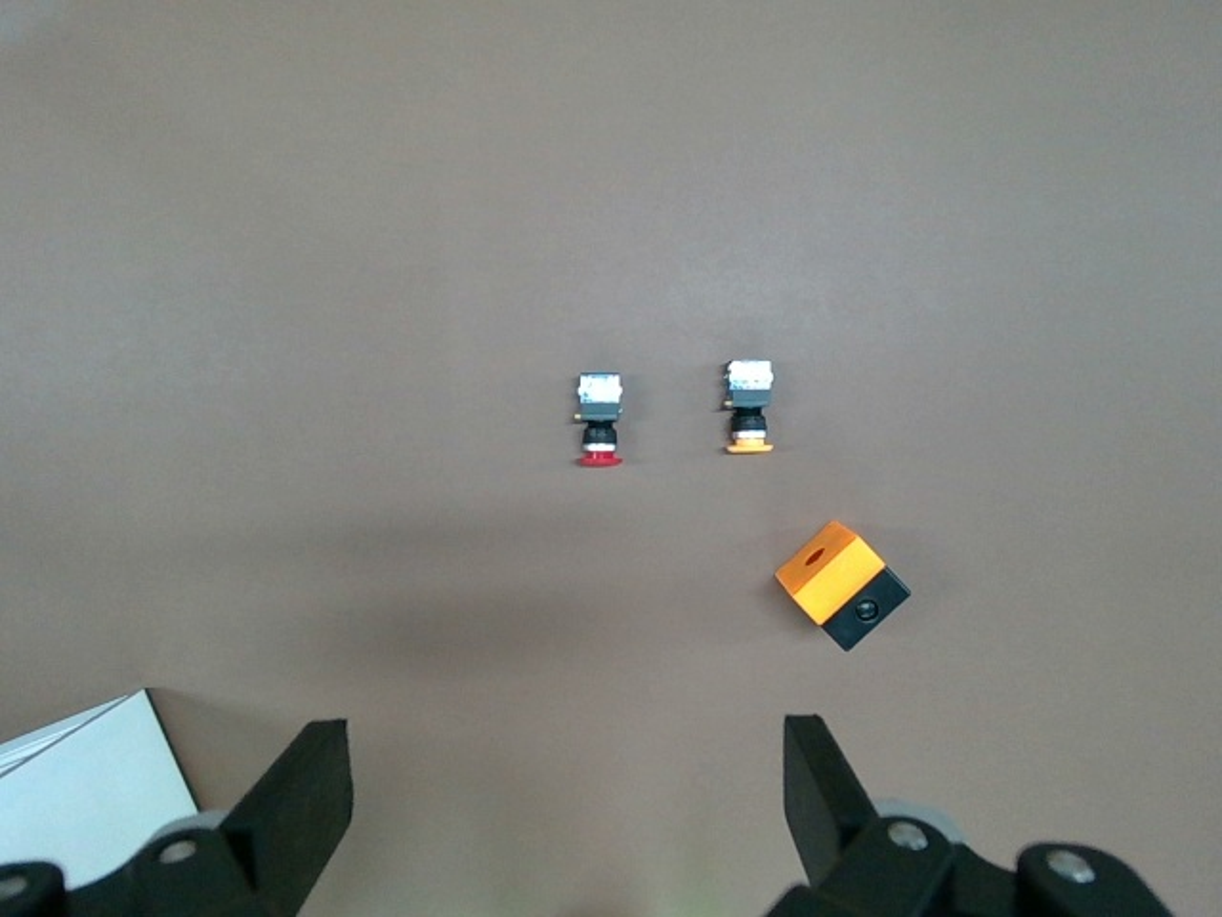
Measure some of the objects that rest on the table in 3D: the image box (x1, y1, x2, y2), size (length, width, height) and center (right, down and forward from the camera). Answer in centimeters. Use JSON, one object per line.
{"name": "orange and black block", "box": [775, 522, 911, 650], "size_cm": [7.4, 7.0, 7.7], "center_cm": [18.8, 10.0, 61.8]}
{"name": "small toy figure", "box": [575, 373, 622, 468], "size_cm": [7.6, 3.5, 3.0], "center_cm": [-1.1, -3.3, 63.2]}
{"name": "small toy figure", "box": [724, 359, 773, 455], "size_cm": [7.6, 3.6, 2.8], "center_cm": [11.6, -4.5, 62.9]}

